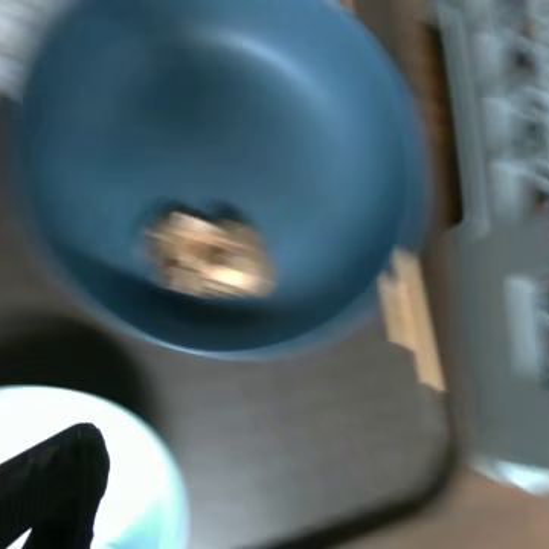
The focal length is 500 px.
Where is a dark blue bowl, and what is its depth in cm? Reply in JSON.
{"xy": [209, 104], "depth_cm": 28.1}
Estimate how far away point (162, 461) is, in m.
0.22
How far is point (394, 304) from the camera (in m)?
0.32
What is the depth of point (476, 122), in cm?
30.9
